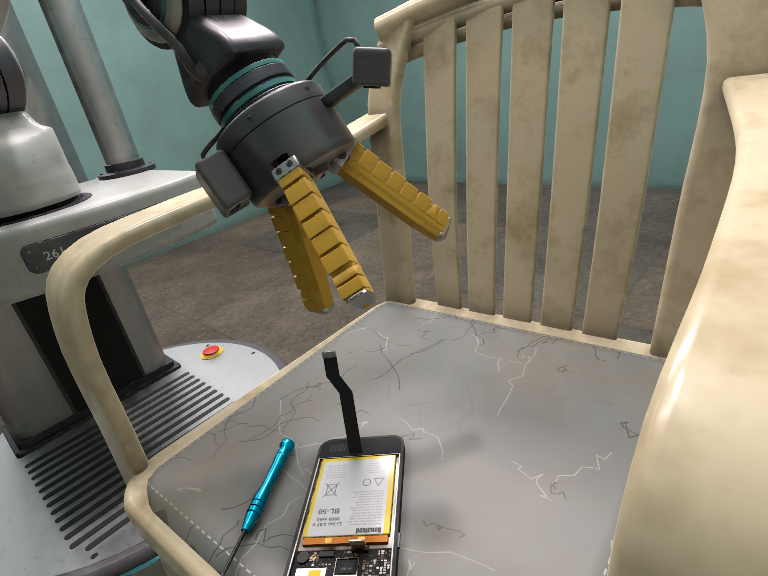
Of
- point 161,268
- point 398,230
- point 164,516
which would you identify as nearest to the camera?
point 164,516

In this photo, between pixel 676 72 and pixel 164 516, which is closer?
pixel 164 516

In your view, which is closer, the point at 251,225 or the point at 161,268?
the point at 161,268

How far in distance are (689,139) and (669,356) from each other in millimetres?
2309

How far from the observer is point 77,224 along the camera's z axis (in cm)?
55.1

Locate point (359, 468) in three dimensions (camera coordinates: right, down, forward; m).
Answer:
(-0.020, 0.148, 0.392)

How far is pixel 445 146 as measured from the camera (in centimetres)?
59.0

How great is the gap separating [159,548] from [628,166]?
539mm

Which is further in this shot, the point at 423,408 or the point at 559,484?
the point at 423,408

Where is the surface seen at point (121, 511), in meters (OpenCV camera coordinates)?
(-0.353, 0.301, 0.641)

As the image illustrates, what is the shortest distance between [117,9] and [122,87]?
1.146 ft

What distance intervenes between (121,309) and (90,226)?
357 millimetres

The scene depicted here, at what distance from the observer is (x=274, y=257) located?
2.233m

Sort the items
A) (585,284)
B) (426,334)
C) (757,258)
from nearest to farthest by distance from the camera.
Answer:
(757,258), (426,334), (585,284)

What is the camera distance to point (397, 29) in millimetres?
585

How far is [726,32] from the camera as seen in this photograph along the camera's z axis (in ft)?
1.268

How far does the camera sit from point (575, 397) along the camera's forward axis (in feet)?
1.426

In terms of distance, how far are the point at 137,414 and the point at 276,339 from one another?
0.686 metres

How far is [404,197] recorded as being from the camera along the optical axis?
1.195ft

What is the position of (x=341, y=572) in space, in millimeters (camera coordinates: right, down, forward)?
(-28, 189, 316)

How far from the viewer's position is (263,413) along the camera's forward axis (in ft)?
1.617

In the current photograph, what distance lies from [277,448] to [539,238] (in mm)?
1649

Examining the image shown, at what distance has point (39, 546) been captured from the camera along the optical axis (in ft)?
2.013
